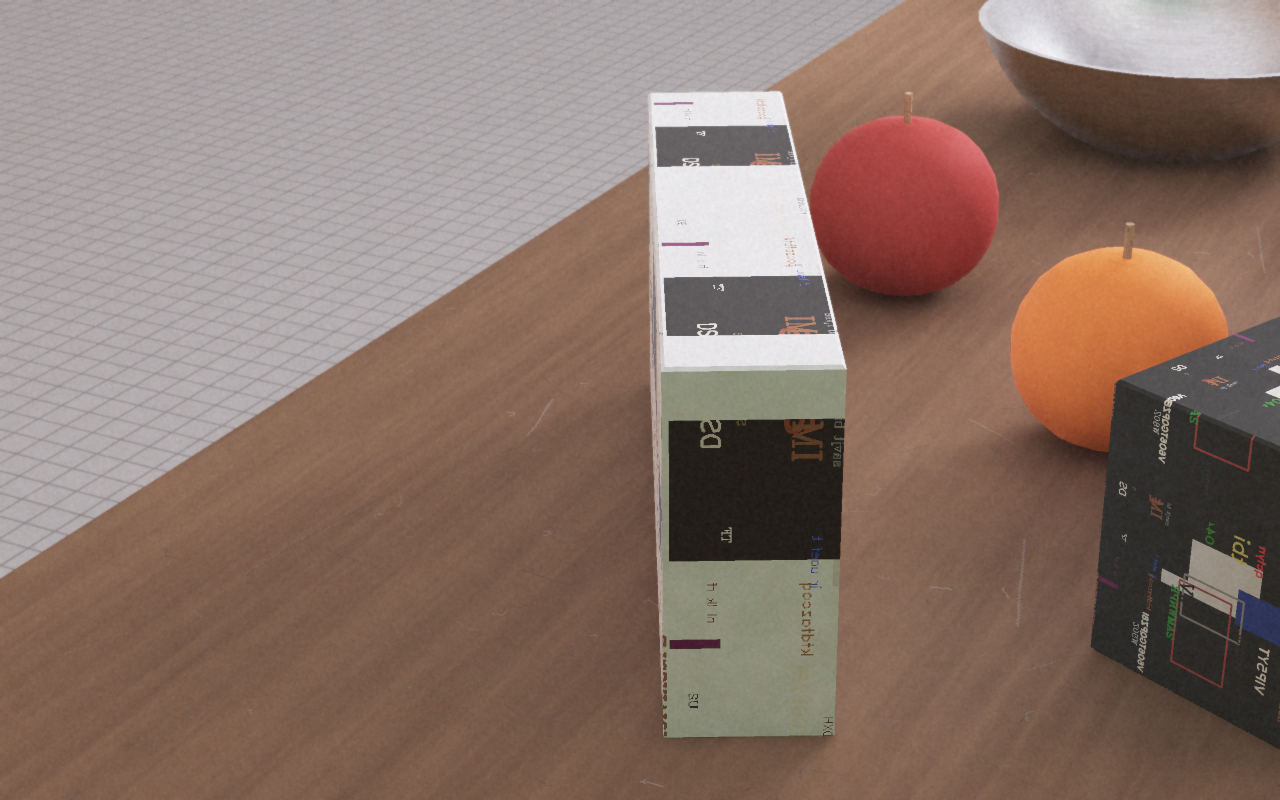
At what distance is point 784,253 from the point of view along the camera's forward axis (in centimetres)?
51.9

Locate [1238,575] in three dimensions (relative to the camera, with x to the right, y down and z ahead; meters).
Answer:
(0.134, 0.039, 0.488)

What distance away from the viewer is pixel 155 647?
538mm

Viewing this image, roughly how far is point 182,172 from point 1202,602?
2.443m

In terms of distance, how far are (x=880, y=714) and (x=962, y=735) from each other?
0.020m

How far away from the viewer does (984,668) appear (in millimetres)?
525

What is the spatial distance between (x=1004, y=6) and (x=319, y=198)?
1.887 m

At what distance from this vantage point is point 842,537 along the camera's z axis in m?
0.585

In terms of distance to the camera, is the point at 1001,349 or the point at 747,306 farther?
the point at 1001,349

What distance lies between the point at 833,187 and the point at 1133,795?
11.36 inches

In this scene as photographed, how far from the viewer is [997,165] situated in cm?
86.0

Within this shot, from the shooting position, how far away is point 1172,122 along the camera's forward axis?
2.699ft

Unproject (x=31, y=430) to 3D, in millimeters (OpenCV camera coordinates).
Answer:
(-592, 30, 2118)

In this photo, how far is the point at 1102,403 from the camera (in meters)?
0.601

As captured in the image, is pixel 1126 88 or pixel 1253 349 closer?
pixel 1253 349

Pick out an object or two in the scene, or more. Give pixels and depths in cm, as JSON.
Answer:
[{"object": "bowl", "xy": [1146, 45], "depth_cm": 94.0}]

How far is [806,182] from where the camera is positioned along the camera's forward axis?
2.770 ft

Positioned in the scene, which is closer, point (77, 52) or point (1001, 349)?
point (1001, 349)
